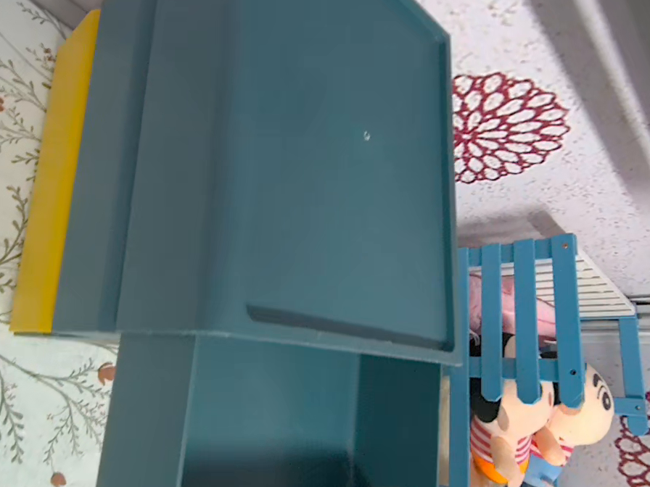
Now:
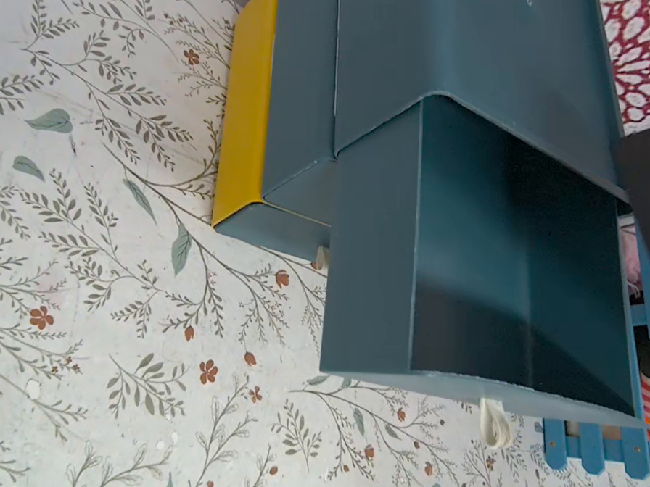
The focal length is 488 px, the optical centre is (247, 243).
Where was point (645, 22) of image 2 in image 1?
[504, 98]
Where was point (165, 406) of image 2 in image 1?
out of view
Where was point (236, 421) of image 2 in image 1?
out of view
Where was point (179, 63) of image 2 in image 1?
out of view
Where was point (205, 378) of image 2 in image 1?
out of view
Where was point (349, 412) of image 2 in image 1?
out of view
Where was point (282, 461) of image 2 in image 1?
out of view
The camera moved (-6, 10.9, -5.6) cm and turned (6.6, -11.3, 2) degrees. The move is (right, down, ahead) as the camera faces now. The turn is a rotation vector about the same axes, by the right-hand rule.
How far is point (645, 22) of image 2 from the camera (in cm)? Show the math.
Same point in image 1: (504, 98)
Lens distortion: small, but non-square pixels can throw off triangulation
Depth by eye ≈ 45.2 cm
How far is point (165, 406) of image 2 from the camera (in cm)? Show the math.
Same point in image 1: out of view, so can't triangulate
Depth by eye ≈ 34.4 cm
